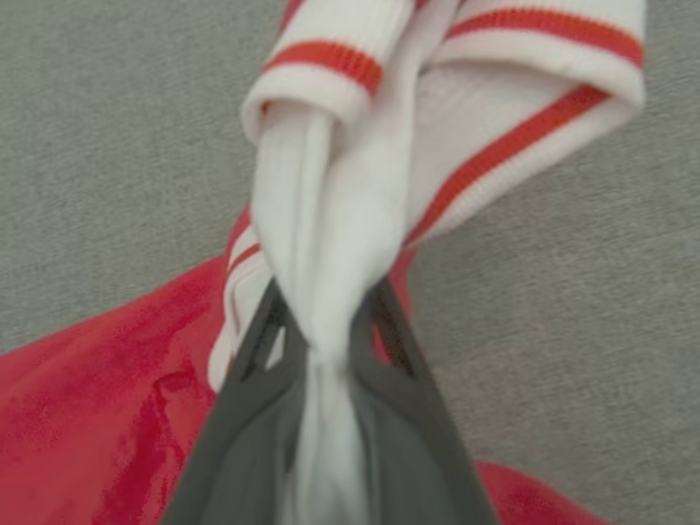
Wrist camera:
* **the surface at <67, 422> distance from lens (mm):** 219
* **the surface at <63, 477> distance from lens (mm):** 211
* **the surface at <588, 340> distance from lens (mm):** 205
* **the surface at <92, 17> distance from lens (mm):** 285
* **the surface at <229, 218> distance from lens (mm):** 237
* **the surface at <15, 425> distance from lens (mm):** 218
